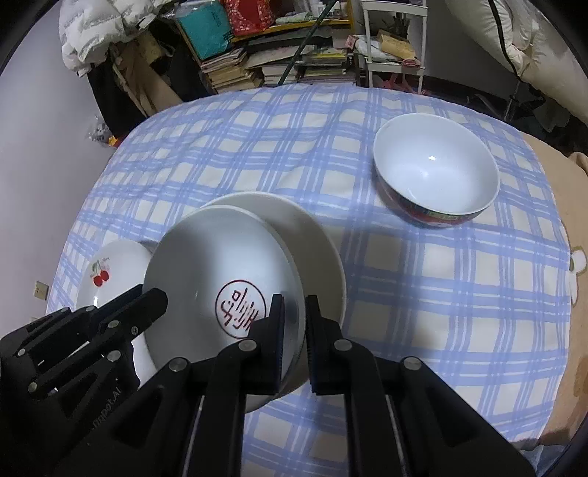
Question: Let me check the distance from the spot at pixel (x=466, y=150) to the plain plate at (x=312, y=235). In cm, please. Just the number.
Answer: 16.8

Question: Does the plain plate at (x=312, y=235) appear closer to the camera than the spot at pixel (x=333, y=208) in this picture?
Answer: yep

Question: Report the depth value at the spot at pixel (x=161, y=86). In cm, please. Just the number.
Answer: 72.6

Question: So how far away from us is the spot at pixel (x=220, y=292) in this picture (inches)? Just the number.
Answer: 5.9

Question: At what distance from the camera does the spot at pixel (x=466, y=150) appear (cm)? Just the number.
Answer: 15.1

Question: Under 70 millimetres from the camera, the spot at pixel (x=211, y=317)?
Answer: nope

